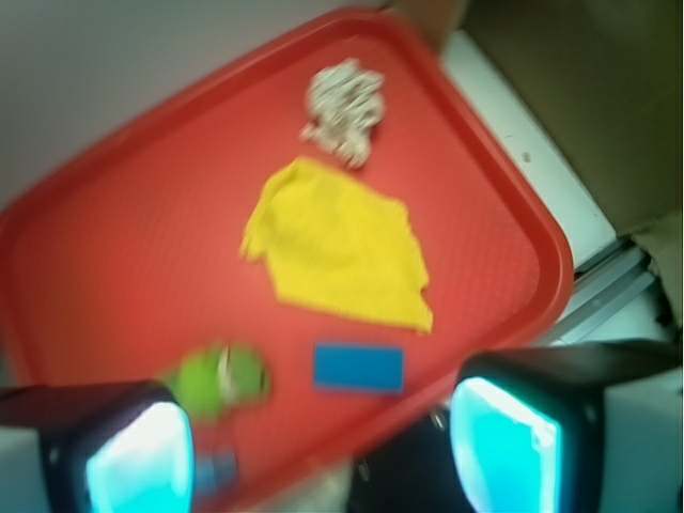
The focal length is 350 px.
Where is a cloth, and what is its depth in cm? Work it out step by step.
Position in the image: (337, 247)
Edge pixels: (253, 210), (426, 288)
Size in pixels = √((426 - 253)² + (288 - 210)²) = 190 px
Actual size ≈ 15.3 cm
Depth = focal length × actual size / size in pixels = 350 × 15.3 / 190 = 28.2 cm
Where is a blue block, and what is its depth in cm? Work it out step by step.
Position in the image: (359, 367)
Edge pixels: (314, 365), (403, 371)
Size in pixels = √((403 - 314)² + (371 - 365)²) = 89 px
Actual size ≈ 6.7 cm
Depth = focal length × actual size / size in pixels = 350 × 6.7 / 89 = 26.3 cm
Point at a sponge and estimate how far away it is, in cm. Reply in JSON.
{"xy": [216, 470], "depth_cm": 26.0}
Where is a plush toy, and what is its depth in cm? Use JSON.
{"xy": [218, 379], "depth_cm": 25.6}
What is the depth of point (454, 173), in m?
0.293
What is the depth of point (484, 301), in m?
0.278
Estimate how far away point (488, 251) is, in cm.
28.3
